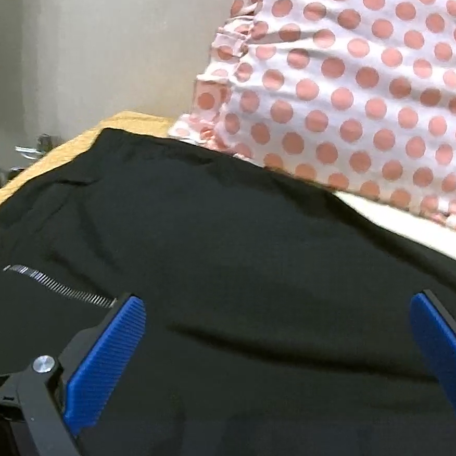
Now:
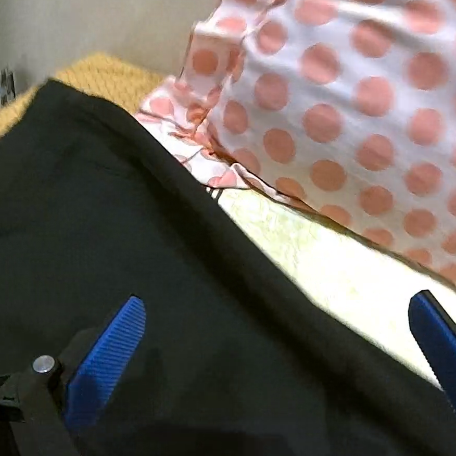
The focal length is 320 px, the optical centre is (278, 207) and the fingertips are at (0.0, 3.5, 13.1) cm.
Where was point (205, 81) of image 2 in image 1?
[208, 112]
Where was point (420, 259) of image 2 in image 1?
[403, 199]
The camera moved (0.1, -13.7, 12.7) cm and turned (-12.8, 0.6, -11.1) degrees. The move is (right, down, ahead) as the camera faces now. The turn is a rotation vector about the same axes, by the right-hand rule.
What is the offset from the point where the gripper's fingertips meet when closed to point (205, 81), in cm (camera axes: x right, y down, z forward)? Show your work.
Match in image 1: (208, 112)
Lens distortion: noticeable, but triangulation still works here
Without the rotation = (208, 112) rotated by (12.8, -0.6, 11.1) degrees = (226, 13)
Shift in y = 13 - 81 = -68 px
Pixels from centre = 13 - 207 = -194 px
Depth = (focal length * move down - pixels from centre * move ahead) / shift = (320 * (-13.7) - (-194) * 12.7) / (-68) = (-4384 - (-2463.8)) / (-68) = -1920.2 / (-68) = 28.2 cm
Right of the camera ≈ -7.0 cm
Down from the camera ≈ -11.9 cm
Offset = (right, down, depth) - fingertips = (-7.0, -11.9, 28.2) - (0.0, 3.5, 13.1) = (-7.0, -15.4, 15.1) cm
Between the fingers? no
